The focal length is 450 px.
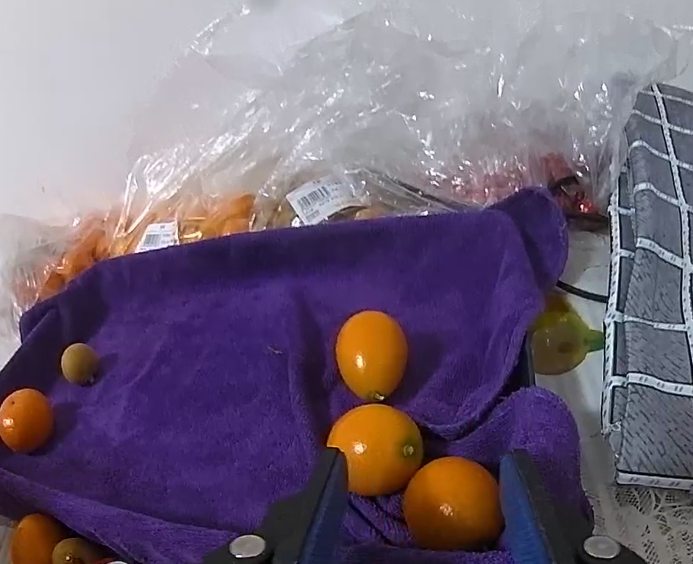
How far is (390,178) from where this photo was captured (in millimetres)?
317

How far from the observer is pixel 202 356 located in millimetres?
256

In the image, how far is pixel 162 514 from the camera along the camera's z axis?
0.553 ft

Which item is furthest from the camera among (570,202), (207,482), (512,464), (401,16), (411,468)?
(570,202)

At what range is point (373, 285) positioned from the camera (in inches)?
10.63

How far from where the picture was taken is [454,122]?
30.7 centimetres

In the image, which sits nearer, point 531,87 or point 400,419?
point 400,419

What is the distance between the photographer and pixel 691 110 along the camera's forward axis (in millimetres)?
251

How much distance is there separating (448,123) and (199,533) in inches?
11.67

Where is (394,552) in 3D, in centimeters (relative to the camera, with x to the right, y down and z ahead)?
(1.1, 7.0, 10.3)

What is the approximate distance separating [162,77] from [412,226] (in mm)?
344

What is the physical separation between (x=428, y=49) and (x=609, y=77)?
4.45 inches

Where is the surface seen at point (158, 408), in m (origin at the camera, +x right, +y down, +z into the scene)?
(-0.105, 0.064, 0.226)

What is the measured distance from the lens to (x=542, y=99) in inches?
9.58

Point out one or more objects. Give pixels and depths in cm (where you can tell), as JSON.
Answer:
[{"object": "round kumquat", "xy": [375, 450], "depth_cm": 14.3}, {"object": "little mandarin", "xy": [23, 420]}, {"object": "tablecloth", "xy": [673, 552], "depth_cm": 10.1}, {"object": "small brownish-green fruit", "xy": [81, 363], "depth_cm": 25.8}, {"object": "oval kumquat", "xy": [372, 354], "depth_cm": 18.8}, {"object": "clear plastic bags", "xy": [387, 124]}]

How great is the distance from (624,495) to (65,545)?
0.224m

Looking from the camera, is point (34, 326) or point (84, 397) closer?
point (84, 397)

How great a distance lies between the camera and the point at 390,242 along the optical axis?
27.1 cm
